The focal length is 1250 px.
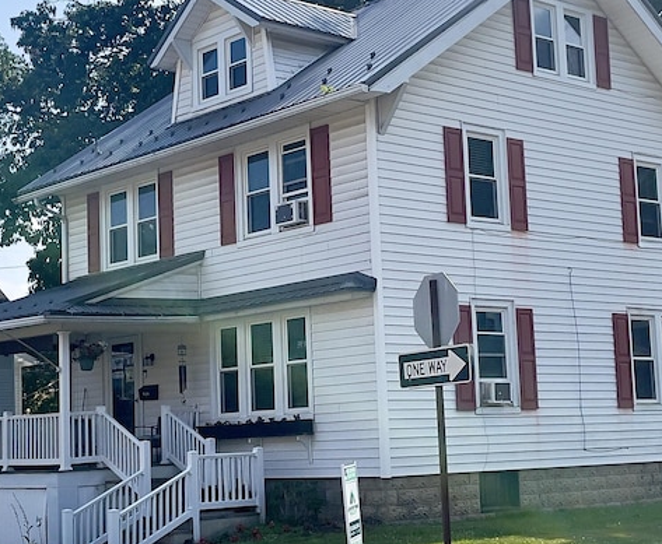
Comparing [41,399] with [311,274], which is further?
[41,399]

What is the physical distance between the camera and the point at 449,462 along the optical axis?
19926mm

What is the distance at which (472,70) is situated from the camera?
70.6ft

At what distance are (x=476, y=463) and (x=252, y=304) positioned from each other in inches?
178

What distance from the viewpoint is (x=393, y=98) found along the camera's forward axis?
1959 centimetres

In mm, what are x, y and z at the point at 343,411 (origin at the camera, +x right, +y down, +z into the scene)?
(200, 2224, 19880)

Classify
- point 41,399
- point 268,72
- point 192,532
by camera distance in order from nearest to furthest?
point 192,532 < point 268,72 < point 41,399

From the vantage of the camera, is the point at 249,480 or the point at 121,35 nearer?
the point at 249,480

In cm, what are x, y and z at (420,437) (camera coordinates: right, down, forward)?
(140, 259, 1961)

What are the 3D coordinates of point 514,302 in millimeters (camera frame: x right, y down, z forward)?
(3138, 527, 21425)

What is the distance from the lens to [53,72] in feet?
131

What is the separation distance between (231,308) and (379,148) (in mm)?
3813

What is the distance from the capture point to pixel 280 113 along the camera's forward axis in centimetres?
2029

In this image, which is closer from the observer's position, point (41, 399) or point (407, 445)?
point (407, 445)

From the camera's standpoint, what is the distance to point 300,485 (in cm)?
2025

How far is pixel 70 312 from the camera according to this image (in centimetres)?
2008

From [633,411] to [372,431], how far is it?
6284mm

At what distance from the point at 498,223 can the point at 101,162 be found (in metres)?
8.54

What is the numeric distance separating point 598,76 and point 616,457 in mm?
7220

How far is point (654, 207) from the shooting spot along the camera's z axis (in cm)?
2455

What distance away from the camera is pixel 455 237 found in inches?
818

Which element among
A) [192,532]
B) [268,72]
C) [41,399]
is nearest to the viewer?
[192,532]

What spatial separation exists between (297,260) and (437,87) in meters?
3.72
